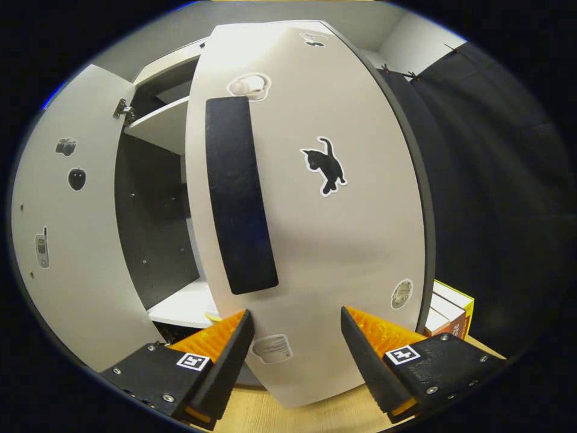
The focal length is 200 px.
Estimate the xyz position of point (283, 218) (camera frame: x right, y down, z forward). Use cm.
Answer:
(-0.4, 0.1, 15.7)

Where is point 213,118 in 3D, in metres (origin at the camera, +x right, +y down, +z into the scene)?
(-0.058, -0.086, 0.122)

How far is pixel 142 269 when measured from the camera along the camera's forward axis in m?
0.314

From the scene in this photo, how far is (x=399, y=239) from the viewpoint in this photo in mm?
184

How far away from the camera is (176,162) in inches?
20.22

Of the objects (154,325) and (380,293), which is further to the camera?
(154,325)

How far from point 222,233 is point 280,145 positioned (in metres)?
0.098

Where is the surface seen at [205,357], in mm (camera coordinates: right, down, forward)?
(-44, 83, 66)

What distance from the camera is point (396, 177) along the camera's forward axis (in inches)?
7.20

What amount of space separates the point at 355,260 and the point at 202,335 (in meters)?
0.149

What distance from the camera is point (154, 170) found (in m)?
0.406

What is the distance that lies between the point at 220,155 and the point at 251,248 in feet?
0.257

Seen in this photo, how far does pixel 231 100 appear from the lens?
0.126 m

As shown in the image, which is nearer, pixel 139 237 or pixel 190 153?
pixel 190 153

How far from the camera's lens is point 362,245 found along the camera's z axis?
0.173m

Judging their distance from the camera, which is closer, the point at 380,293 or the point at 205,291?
the point at 380,293

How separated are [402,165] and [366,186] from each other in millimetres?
65

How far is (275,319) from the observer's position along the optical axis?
15.1 centimetres

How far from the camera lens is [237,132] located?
0.127m

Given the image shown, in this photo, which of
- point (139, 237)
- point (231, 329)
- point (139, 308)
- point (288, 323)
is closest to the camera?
point (231, 329)

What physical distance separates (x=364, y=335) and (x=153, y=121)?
51.8cm

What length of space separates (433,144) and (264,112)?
890mm

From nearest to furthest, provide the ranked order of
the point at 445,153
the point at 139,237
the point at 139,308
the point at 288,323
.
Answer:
the point at 288,323
the point at 139,308
the point at 139,237
the point at 445,153
